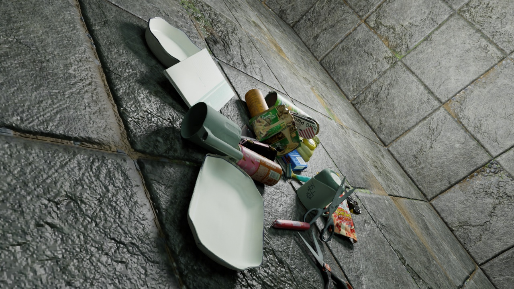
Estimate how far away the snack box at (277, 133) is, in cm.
102.9
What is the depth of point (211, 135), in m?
0.72
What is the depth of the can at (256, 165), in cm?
84.0
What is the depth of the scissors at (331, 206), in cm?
92.3
